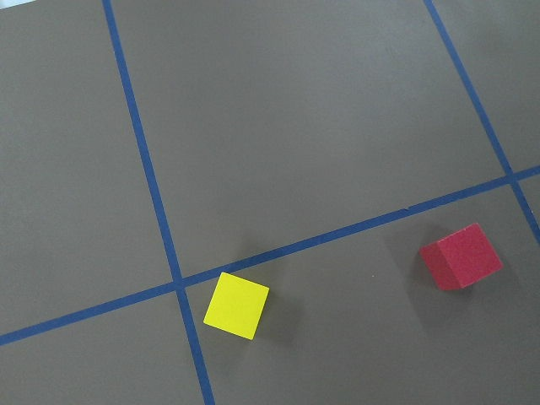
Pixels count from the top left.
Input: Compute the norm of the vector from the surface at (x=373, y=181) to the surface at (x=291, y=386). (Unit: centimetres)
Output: approx. 24.4 centimetres
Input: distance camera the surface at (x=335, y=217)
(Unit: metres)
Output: approx. 0.451 metres
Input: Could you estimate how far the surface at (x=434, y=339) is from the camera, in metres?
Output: approx. 0.423 metres
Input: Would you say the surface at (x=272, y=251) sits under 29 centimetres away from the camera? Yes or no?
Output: no
